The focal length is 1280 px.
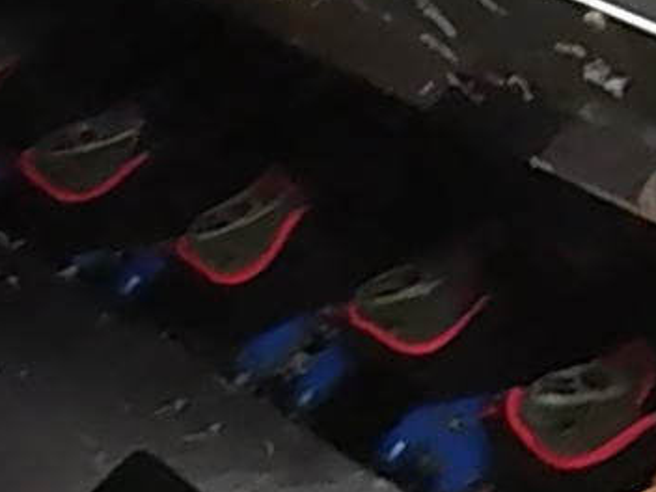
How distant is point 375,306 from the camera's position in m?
0.704

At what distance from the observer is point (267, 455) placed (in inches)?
26.66

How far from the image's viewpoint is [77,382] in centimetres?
71.7

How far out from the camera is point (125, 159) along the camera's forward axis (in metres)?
0.772

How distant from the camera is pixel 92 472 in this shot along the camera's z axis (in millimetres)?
680

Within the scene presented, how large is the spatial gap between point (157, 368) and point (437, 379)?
6.31 inches

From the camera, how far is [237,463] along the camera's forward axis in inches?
26.63

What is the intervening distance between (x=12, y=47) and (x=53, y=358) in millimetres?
218

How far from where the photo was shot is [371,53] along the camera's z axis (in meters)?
0.475

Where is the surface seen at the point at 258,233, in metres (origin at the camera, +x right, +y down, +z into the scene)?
(-0.040, -0.007, 0.734)

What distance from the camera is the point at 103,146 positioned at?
30.31 inches

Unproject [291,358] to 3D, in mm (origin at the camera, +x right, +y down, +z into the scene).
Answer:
(-21, 67, 760)

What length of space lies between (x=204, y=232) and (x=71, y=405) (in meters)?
0.121

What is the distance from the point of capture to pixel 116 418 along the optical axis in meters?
0.697

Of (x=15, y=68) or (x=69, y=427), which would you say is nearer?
(x=69, y=427)

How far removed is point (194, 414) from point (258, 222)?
4.56 inches

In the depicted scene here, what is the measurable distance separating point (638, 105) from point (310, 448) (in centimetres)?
33.2

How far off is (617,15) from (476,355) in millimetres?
375

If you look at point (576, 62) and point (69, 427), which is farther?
point (69, 427)

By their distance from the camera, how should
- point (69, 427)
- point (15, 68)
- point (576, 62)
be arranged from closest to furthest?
point (576, 62) < point (69, 427) < point (15, 68)

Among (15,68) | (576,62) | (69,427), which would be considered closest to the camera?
(576,62)

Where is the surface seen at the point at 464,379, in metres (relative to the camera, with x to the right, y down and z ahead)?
(0.079, 0.077, 0.741)
